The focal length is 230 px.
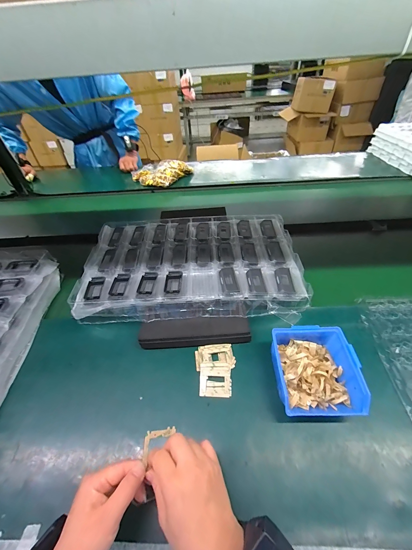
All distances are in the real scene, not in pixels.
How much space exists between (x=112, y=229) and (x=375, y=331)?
685 millimetres

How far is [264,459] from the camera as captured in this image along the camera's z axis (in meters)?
0.342

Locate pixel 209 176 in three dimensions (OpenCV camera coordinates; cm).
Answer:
(1.6, -45.2, 107.2)

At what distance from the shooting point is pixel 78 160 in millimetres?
1291

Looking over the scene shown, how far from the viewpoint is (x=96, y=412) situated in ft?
1.313

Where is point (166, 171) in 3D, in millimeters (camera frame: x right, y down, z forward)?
(-178, -459, 1034)

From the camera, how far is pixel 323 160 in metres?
1.220

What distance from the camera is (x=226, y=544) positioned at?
0.221 meters

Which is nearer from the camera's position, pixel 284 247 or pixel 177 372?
pixel 177 372

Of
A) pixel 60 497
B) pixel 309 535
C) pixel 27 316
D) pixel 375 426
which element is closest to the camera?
pixel 309 535

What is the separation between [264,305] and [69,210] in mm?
900

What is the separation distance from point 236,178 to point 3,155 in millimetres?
953

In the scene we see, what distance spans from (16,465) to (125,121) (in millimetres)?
1290

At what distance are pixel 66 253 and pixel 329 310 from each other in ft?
2.338

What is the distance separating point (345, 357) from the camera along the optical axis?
0.391 metres

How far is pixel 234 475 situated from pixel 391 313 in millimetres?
438

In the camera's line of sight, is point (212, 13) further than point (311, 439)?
Yes

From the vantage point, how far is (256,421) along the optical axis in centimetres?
37.7

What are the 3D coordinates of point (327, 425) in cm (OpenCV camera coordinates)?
(19.3, 23.9, 36.9)

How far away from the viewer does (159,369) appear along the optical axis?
43.8 centimetres

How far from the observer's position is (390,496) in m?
0.308

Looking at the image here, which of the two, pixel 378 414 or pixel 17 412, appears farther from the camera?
pixel 17 412

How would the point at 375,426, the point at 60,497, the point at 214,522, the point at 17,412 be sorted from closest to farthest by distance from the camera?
1. the point at 214,522
2. the point at 60,497
3. the point at 375,426
4. the point at 17,412
